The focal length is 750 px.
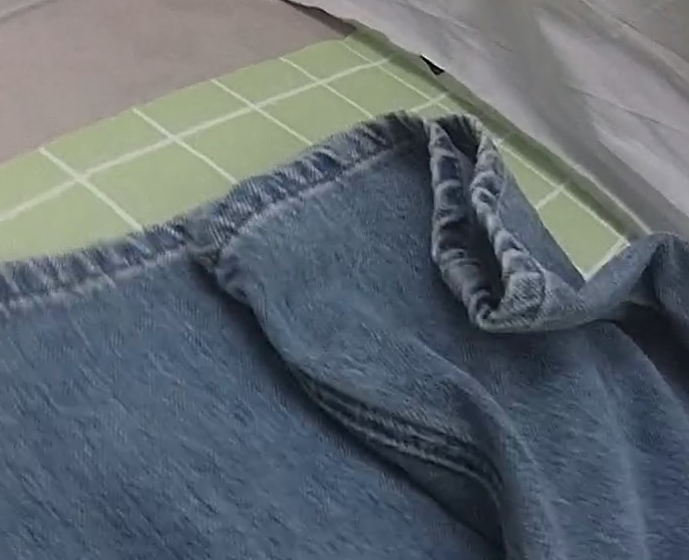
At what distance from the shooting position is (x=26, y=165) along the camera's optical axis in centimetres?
25.0

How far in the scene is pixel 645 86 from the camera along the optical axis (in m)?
0.332

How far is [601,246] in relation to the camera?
335 millimetres

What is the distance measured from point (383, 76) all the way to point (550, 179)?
98 millimetres

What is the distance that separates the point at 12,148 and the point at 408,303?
15.3 cm

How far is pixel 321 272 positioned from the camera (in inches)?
9.31

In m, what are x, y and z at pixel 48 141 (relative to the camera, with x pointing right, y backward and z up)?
(-0.109, -0.264, 0.056)

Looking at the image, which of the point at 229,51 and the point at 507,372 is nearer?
the point at 507,372

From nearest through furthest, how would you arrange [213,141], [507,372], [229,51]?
[507,372], [213,141], [229,51]

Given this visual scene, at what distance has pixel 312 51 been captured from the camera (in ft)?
1.220

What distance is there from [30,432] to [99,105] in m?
0.163

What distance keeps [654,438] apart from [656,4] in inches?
8.09

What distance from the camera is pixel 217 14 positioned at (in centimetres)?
37.4

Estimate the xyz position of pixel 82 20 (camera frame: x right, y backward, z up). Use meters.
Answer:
(-0.122, -0.334, 0.132)

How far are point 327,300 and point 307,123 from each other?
0.120 metres

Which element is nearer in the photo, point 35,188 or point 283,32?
point 35,188

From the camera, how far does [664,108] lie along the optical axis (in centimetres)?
33.0

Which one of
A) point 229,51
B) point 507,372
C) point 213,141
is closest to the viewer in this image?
point 507,372

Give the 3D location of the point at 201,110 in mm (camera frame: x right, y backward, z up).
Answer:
(-58, -305, 73)

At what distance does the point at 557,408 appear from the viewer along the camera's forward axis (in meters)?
0.220

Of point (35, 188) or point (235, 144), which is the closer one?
point (35, 188)

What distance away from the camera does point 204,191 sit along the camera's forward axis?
26.9cm
